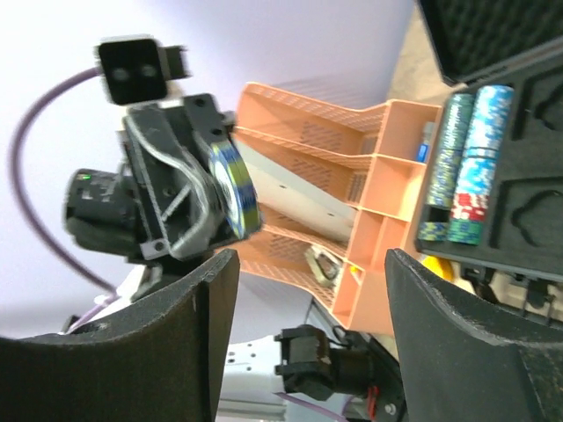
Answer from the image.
**How far away from the viewer does pixel [238, 352] sit?**
51.8cm.

**Depth-wise, which is further back, pixel [470, 141] or pixel [286, 335]?**
Pixel [286, 335].

**Find how much deeper pixel [339, 179] is than pixel [477, 170] in this image.**
43.6cm.

